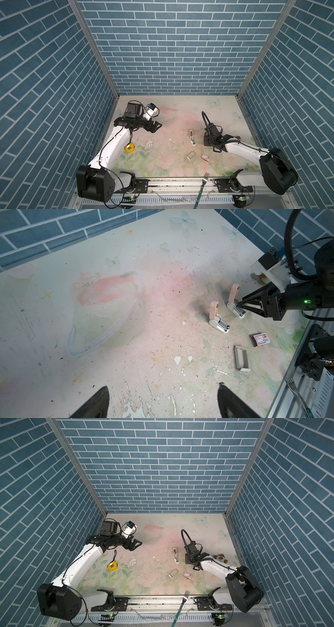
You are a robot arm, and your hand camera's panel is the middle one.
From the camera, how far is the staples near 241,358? around 337 millimeters
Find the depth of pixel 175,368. around 299 millimeters
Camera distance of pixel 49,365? around 255 millimeters
